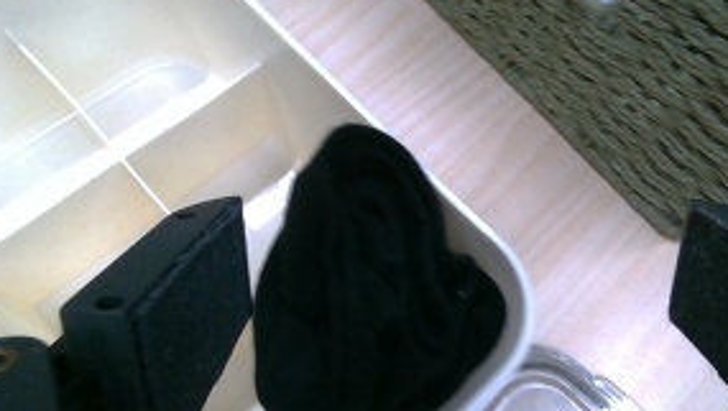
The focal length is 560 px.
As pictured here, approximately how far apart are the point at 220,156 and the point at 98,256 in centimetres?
5.9

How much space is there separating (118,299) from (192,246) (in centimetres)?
1.6

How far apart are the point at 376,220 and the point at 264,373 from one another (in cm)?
5.2

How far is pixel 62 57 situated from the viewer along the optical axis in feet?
0.746

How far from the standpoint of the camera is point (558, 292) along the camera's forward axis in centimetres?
22.7

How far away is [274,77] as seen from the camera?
20.1cm

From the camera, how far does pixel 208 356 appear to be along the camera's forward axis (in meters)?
0.089

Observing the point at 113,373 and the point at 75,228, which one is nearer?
the point at 113,373

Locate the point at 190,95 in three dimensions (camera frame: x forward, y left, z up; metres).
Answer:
(0.252, 0.074, 0.047)

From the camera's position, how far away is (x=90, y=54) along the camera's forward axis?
9.26 inches

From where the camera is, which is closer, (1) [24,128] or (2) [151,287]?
(2) [151,287]

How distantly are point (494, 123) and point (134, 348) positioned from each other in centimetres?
21.4

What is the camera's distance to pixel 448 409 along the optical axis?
0.151 meters

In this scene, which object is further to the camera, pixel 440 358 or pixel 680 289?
pixel 440 358

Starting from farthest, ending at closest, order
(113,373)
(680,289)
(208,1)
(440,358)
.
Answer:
(208,1) > (440,358) > (680,289) > (113,373)

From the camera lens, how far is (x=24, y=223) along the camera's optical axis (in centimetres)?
17.9

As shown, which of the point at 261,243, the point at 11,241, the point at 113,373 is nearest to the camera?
the point at 113,373

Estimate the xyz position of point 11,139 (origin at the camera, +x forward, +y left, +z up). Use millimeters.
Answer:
(237, 139, 26)

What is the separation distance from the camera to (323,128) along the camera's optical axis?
195 millimetres

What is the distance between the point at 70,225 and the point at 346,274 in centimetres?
10.5

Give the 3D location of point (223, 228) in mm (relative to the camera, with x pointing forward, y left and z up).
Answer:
(95, 23, -4)

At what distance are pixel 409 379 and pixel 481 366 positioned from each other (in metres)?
0.021

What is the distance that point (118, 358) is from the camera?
0.071 m
